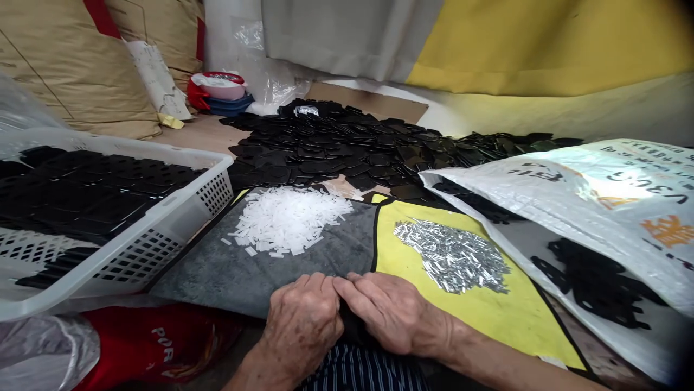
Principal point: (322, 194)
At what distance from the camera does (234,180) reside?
399 mm

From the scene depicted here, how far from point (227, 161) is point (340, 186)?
0.263 metres

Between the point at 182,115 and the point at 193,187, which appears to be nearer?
the point at 193,187

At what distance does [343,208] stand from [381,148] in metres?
0.348

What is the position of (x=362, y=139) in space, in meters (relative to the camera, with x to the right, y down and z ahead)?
(0.134, -0.243, 0.561)

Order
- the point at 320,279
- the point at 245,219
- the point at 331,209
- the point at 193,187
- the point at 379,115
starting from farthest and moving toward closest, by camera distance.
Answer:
the point at 379,115, the point at 331,209, the point at 245,219, the point at 193,187, the point at 320,279

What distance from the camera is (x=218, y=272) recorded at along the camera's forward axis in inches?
9.69

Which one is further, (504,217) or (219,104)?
(219,104)

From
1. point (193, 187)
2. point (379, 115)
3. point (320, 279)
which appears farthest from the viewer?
point (379, 115)

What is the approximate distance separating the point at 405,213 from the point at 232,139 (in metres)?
0.611

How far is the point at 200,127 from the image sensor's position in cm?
61.8

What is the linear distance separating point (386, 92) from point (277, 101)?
447 mm

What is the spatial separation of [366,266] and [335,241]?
2.84 inches

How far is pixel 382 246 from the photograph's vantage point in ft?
0.993

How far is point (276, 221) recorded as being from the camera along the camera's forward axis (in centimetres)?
30.9

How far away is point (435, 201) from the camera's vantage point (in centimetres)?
42.1

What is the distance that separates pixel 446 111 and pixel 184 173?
3.128ft

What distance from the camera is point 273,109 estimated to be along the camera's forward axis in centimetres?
71.1

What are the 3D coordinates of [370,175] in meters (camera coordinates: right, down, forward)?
(0.137, -0.072, 0.477)

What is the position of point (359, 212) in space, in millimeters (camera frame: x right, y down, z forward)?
(79, 50, 358)

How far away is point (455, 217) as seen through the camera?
0.361 m

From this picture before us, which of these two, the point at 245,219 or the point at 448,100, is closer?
the point at 245,219

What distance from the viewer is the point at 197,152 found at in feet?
0.985
